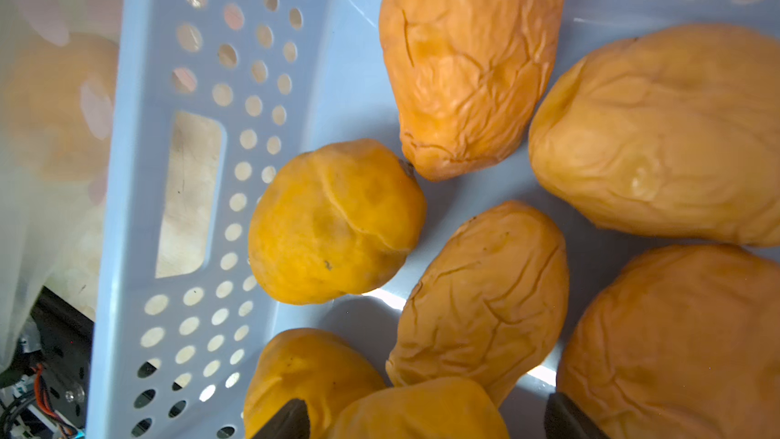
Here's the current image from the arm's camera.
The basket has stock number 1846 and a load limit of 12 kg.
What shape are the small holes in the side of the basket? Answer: The small holes are round.
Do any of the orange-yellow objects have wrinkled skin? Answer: Yes, several of them have wrinkled skin.
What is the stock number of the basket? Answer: The basket's stock number is 1846.
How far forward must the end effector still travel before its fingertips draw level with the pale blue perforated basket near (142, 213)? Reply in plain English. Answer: In the gripper's forward direction, the gap from the tips to the pale blue perforated basket near (142, 213) measures 5 centimeters.
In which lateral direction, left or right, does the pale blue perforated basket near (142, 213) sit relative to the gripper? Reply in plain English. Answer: The side of the gripper that the pale blue perforated basket near (142, 213) is on is the left.
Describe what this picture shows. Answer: Several wrinkled, orange-yellow, fruit-like objects lie in a pale blue plastic basket with holes in its side, with dark gripper tips at the bottom edge and some wires at the lower left.
